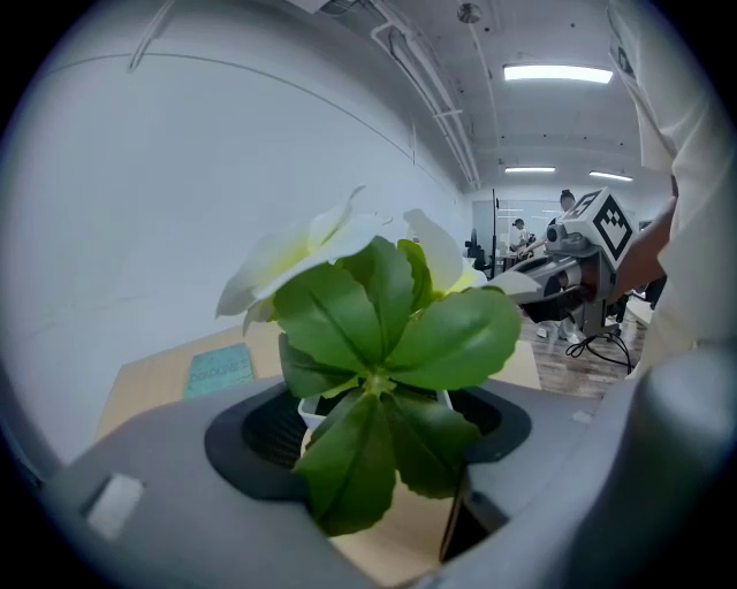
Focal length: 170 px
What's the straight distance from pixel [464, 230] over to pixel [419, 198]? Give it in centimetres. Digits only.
309.2
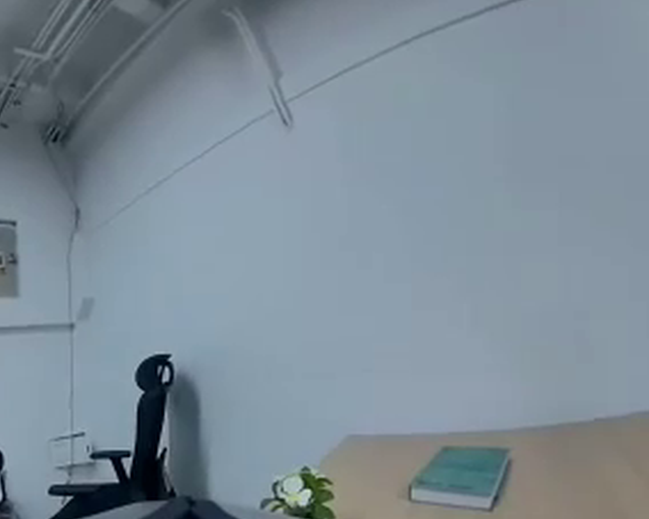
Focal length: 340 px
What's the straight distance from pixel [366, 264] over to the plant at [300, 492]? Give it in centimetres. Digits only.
89.0
